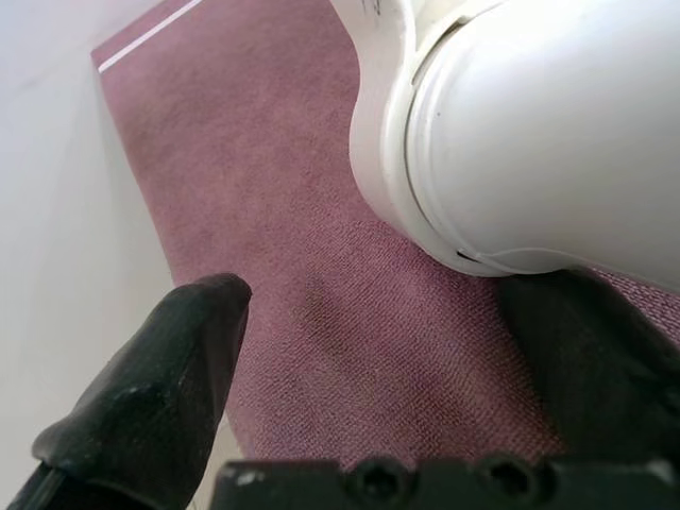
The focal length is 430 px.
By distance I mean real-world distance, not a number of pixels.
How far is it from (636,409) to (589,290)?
0.80 inches

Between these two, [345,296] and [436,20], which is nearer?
[436,20]

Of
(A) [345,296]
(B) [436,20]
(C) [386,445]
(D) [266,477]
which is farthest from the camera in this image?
(A) [345,296]

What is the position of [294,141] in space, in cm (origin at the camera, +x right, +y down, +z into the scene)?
(-2.0, -4.4, 17.9)

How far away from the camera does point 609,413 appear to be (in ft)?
0.219

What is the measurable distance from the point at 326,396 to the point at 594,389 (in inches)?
2.62

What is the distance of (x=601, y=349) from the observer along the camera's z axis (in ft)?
0.218

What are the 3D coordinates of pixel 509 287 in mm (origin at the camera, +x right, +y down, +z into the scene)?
(35, 8, 90)

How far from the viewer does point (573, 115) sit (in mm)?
60

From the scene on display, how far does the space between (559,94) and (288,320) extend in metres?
0.096

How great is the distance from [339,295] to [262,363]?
0.031 m

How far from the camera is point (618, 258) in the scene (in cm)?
6.2

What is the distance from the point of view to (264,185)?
174 mm

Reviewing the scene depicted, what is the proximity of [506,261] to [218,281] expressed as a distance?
5.7cm

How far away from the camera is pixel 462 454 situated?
0.093 metres

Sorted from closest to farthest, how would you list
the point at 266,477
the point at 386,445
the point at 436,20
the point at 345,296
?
the point at 266,477, the point at 436,20, the point at 386,445, the point at 345,296

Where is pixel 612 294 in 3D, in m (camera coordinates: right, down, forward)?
(0.046, 0.008, 0.073)

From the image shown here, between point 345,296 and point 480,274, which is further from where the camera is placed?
point 345,296

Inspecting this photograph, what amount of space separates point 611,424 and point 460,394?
37 mm

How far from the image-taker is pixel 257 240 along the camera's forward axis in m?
0.158

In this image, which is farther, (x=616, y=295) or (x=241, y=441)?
(x=241, y=441)

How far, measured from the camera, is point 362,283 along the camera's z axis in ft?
0.419

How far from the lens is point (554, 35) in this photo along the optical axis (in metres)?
0.062
